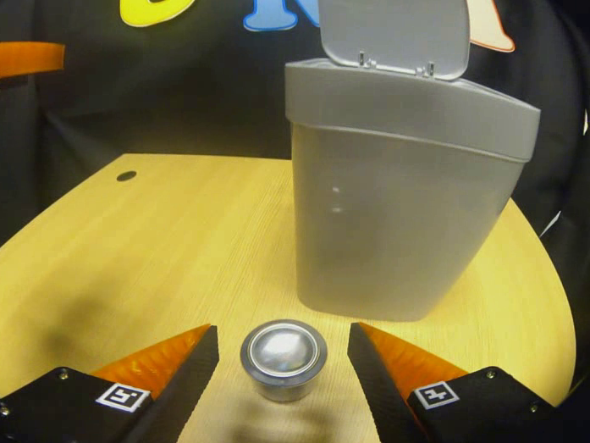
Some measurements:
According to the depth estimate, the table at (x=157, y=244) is 38 centimetres from the camera.
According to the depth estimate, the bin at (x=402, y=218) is 19 centimetres from the camera.
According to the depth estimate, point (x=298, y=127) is 17 centimetres from the camera.
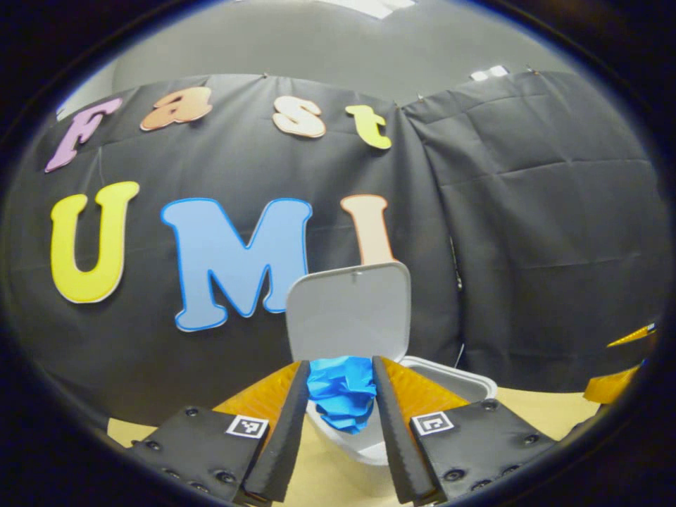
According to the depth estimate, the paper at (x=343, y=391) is 10 centimetres from the camera.
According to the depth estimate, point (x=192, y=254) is 42 centimetres from the camera.
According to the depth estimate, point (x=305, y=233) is 58 centimetres from the camera.
